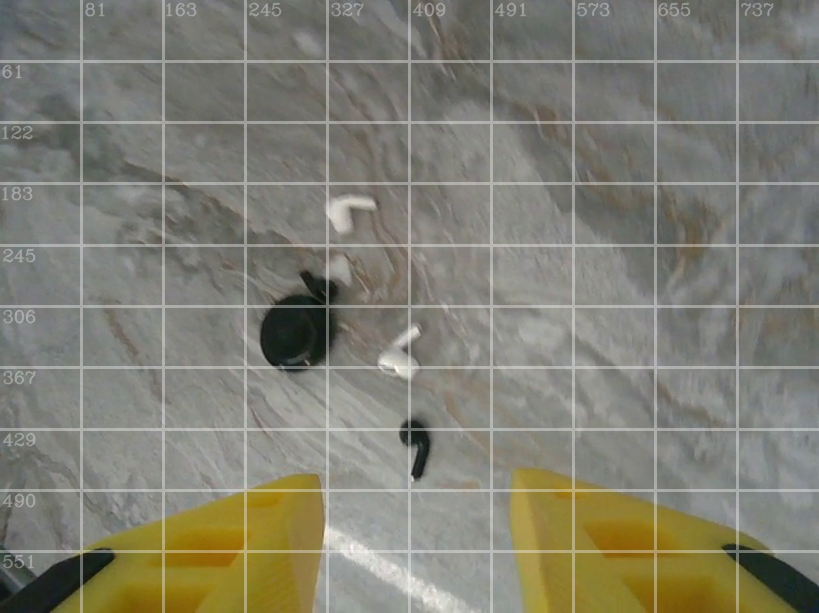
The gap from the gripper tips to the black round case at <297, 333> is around 0.222 m.
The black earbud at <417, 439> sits 0.183 m from the gripper's fingertips.
